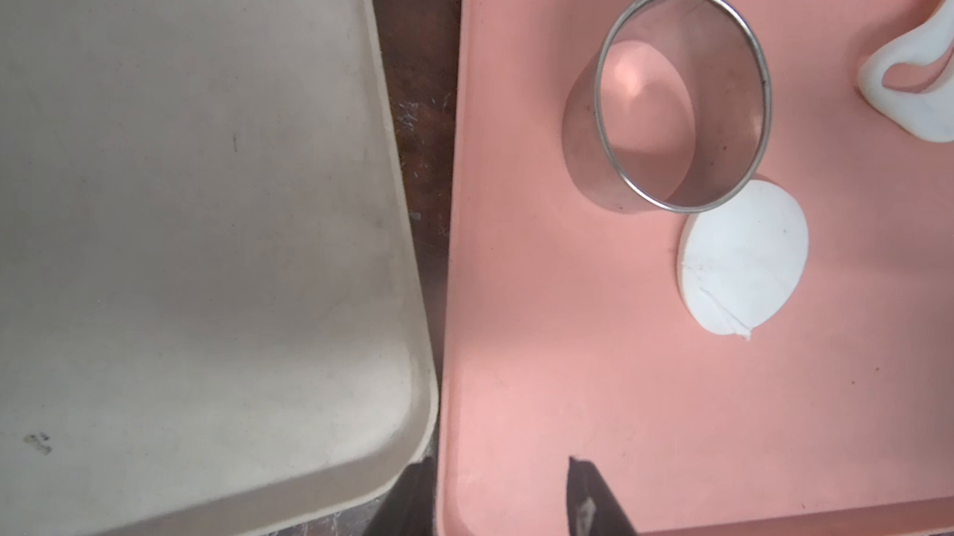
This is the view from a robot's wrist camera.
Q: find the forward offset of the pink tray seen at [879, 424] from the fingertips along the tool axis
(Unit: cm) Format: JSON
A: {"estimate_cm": 8.8}
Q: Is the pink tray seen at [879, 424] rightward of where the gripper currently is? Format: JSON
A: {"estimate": true}
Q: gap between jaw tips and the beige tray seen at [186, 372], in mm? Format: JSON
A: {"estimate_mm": 116}
